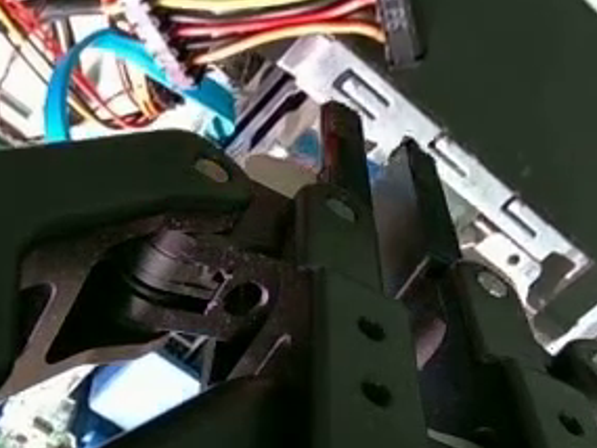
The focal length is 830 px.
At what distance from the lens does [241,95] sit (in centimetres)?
23.7

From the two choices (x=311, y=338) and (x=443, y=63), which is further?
(x=443, y=63)

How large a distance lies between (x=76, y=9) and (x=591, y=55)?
0.549 feet

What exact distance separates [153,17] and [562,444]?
0.105 m

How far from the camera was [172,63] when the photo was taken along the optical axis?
16.2 cm

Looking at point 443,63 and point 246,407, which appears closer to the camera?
point 246,407

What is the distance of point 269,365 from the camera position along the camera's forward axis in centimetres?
10.2

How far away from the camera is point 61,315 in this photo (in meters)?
0.098

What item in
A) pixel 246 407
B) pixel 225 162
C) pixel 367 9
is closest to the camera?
pixel 246 407

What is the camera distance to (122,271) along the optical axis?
106 mm

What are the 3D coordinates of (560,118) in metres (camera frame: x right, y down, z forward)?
(0.052, -0.021, 0.163)

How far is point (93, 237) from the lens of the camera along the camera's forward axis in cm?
9.4

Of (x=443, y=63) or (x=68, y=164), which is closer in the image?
(x=68, y=164)

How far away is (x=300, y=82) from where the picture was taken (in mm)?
166

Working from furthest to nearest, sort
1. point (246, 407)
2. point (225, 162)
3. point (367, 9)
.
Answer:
point (367, 9)
point (225, 162)
point (246, 407)

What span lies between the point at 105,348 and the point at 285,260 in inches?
1.03

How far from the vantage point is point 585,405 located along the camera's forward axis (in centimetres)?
9.9

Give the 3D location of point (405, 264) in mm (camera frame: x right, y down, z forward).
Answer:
(17, 7, 134)

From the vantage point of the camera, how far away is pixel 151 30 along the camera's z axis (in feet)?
0.510

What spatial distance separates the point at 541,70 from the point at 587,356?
63mm

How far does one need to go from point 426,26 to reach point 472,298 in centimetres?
5.9

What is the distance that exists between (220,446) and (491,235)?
127 mm

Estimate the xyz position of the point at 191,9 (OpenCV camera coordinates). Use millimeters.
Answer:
(-20, -40, 154)
